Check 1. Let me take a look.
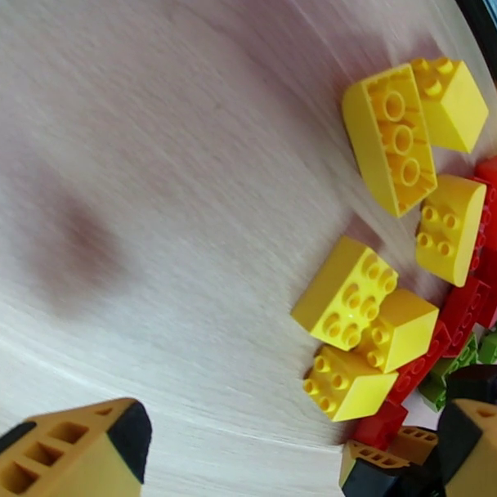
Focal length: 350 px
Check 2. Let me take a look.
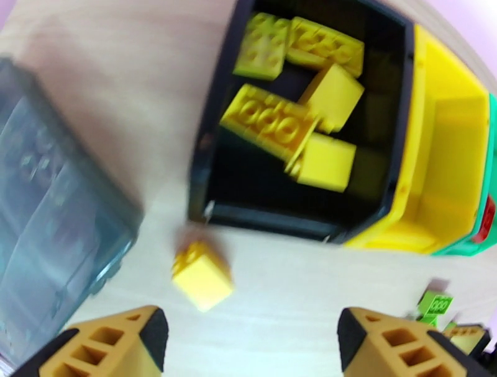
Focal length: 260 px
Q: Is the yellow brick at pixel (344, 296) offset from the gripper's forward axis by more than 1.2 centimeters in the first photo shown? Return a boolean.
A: true
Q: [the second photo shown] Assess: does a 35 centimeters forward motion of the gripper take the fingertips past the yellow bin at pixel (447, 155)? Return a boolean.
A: true
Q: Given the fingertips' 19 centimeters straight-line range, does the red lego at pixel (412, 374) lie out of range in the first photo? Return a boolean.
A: false
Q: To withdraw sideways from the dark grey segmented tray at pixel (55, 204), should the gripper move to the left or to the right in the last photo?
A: right
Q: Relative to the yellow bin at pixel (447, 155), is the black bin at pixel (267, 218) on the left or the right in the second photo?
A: left
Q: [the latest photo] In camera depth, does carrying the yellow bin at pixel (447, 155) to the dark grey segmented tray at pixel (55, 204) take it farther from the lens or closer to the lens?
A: closer
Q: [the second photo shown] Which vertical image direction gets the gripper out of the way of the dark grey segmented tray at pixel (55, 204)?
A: down
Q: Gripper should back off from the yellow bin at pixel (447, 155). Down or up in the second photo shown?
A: down
